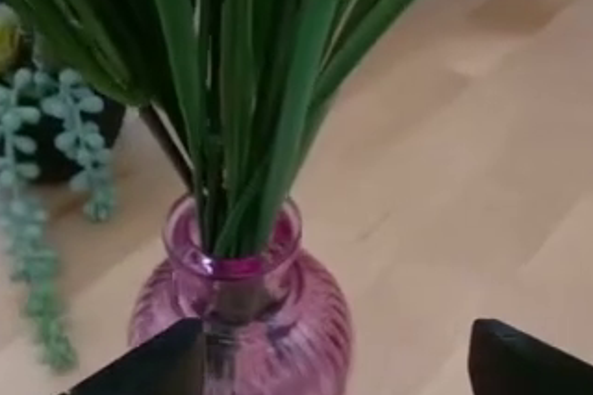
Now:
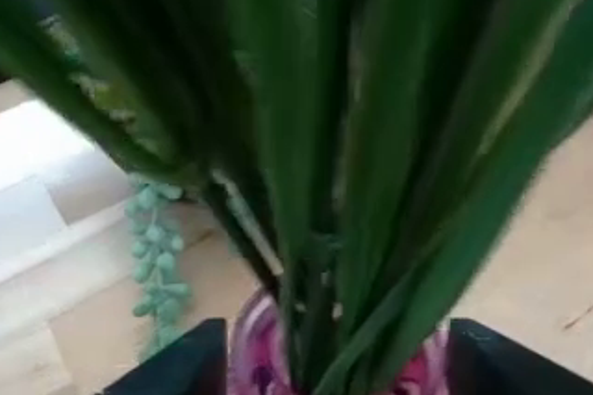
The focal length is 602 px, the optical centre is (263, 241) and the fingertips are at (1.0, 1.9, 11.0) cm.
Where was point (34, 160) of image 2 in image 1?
out of view
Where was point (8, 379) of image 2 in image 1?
out of view
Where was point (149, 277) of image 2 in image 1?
[19, 248]
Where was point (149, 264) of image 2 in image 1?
[17, 237]
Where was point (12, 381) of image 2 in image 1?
out of view
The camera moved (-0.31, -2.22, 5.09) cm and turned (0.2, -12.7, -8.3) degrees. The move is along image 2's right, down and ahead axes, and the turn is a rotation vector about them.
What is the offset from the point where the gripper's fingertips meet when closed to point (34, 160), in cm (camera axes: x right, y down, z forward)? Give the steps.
Same point in image 1: out of view, so can't triangulate
Estimated depth ≈ 31.7 cm
Right of the camera = (x - centre x) * depth / focal length = (34 - 263) * 31.7 / 602 = -12.1 cm
Down from the camera = (y - centre y) * depth / focal length = (160 - 241) * 31.7 / 602 = -4.3 cm
Offset = (right, down, depth) - fingertips = (-12.1, -4.3, 31.7) - (1.0, 1.9, 11.0) = (-13.1, -6.2, 20.7) cm
Between the fingers? no
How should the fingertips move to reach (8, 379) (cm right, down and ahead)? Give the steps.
Same point in image 1: out of view, so can't triangulate
Estimated depth ≈ 23.2 cm
Right of the camera = (x - centre x) * depth / focal length = (8 - 263) * 23.2 / 602 = -9.8 cm
Down from the camera = (y - centre y) * depth / focal length = (379 - 241) * 23.2 / 602 = 5.3 cm
Offset = (right, down, depth) - fingertips = (-9.8, 5.3, 23.2) - (1.0, 1.9, 11.0) = (-10.8, 3.4, 12.2) cm
Between the fingers? no
